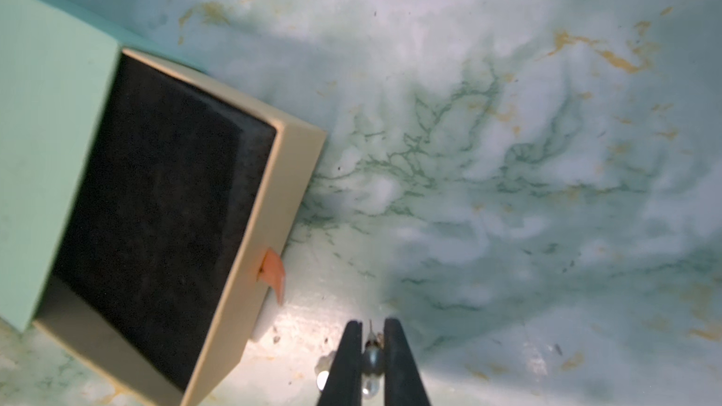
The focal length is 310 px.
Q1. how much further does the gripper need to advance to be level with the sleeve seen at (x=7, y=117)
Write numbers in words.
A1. three centimetres

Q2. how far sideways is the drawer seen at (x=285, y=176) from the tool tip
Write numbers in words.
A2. two centimetres left

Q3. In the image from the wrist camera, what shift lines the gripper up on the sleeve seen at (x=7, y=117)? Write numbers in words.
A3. eleven centimetres left / six centimetres up

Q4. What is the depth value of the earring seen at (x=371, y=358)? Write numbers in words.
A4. eight centimetres

